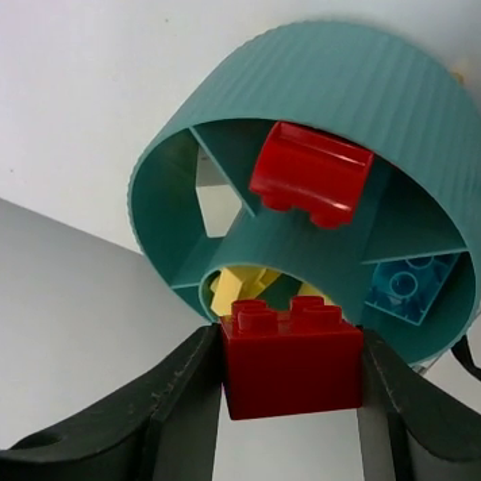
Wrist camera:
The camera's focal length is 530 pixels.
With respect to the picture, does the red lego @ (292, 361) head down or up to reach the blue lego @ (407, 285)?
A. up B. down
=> A.
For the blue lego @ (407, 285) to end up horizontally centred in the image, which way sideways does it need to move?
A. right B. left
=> B.
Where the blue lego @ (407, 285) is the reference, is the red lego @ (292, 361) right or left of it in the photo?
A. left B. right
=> A.
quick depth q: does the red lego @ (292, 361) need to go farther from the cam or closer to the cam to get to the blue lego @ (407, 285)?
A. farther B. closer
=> A.
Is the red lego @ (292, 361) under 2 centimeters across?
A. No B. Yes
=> A.
